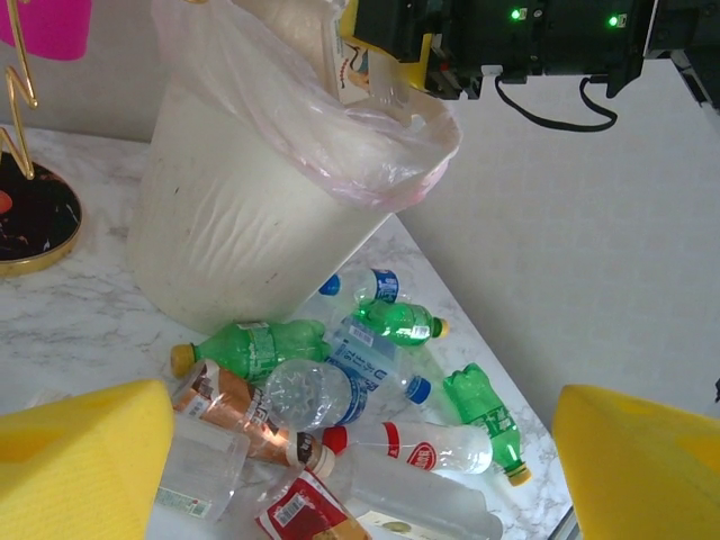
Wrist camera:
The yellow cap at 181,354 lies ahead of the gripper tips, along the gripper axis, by 24.7 cm.
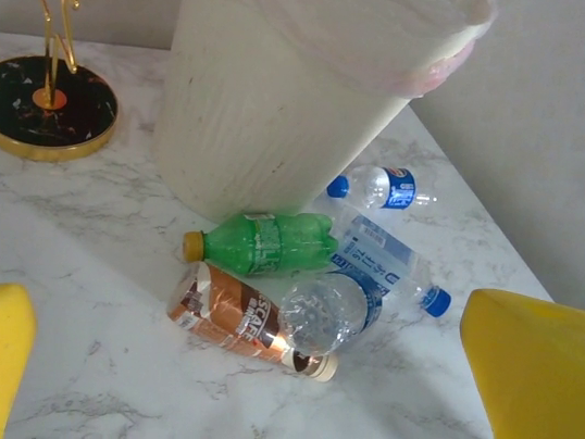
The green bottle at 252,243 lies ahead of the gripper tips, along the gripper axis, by 26.4 cm.
